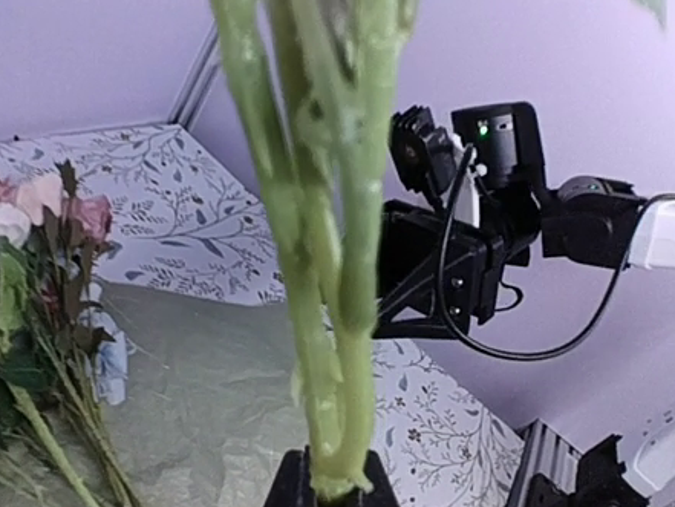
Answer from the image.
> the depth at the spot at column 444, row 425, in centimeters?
59.5
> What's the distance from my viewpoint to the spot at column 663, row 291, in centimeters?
58.7
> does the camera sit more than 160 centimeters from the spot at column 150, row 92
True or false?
False.
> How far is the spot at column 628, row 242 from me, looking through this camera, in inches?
13.4
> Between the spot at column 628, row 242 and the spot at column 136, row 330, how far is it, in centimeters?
41.0
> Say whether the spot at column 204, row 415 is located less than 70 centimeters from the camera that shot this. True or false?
True.
